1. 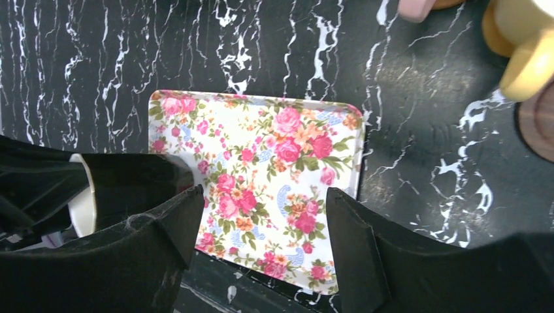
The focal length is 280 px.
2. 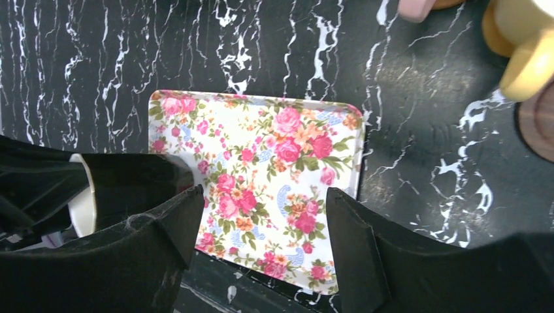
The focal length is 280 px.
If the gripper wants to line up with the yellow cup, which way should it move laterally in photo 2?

right

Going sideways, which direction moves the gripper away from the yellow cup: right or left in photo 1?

left

